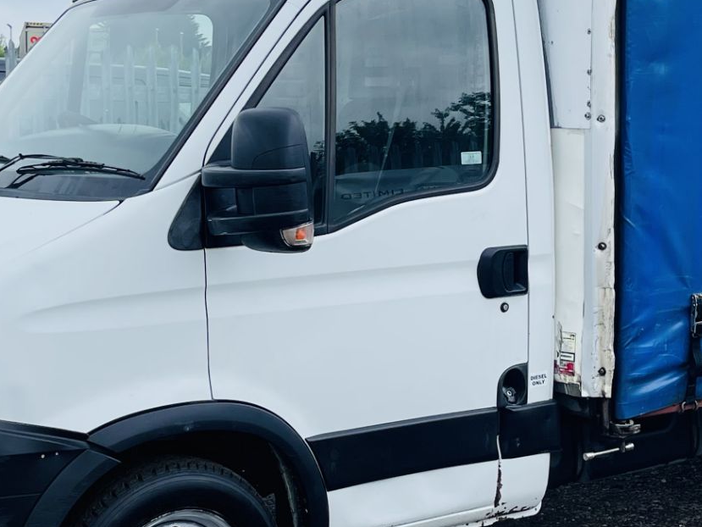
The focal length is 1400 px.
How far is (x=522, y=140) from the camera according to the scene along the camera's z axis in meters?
4.75

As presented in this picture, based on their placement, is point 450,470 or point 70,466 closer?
point 70,466

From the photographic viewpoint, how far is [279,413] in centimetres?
440

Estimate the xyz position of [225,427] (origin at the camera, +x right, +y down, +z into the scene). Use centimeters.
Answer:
(-38, 49, 426)

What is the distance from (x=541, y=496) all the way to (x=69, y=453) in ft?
5.82

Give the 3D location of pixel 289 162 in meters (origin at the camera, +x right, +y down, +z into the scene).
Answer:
(-0.18, -0.29, 4.05)

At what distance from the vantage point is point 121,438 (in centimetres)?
409

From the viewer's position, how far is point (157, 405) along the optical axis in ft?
13.6

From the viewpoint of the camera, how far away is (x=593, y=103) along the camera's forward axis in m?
4.69

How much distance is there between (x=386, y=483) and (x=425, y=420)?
9.6 inches

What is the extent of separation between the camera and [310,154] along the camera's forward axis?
14.4 ft

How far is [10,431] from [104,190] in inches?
30.2

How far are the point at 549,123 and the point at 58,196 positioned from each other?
5.50 ft

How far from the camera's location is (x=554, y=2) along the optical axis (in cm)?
477

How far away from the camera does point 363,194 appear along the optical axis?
4.51 metres

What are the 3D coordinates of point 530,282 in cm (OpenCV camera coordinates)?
(62, 7, 481)

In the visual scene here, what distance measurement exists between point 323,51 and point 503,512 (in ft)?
5.72

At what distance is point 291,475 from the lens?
4.52 meters

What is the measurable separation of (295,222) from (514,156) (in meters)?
0.93
